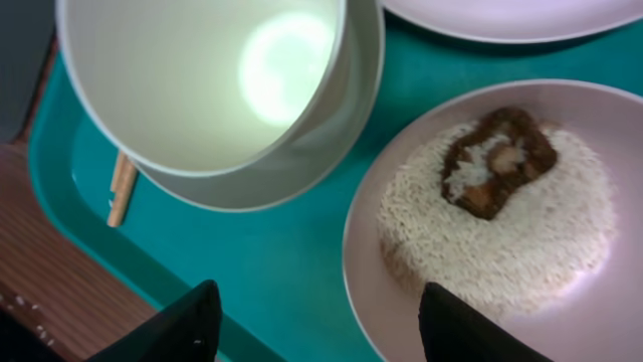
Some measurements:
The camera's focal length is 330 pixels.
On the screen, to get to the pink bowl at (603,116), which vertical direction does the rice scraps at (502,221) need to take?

Up.

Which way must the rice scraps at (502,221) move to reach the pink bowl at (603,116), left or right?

Right.

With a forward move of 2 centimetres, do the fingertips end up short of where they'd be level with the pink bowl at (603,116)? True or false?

True.

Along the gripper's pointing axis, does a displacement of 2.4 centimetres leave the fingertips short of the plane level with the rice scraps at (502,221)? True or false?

True.

